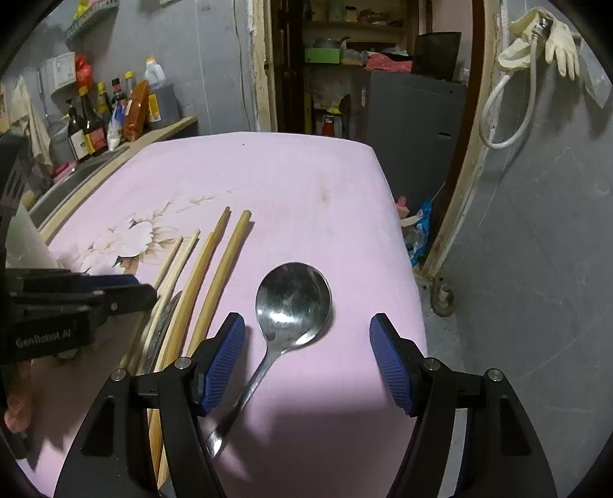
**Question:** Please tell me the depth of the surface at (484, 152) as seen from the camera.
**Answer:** Roughly 0.552 meters

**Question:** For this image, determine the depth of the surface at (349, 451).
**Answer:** Roughly 0.082 meters

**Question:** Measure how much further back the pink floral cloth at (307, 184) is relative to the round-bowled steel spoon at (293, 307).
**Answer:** Roughly 0.127 meters

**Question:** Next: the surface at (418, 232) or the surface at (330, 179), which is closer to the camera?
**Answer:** The surface at (330, 179)

